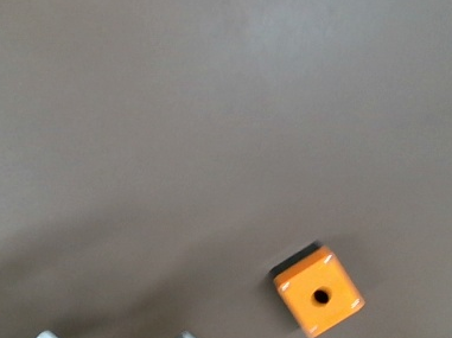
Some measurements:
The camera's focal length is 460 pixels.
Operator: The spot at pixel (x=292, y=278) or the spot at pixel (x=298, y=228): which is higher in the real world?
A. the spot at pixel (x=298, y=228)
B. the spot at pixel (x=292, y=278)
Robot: B
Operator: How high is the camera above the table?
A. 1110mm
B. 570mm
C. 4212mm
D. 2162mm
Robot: B
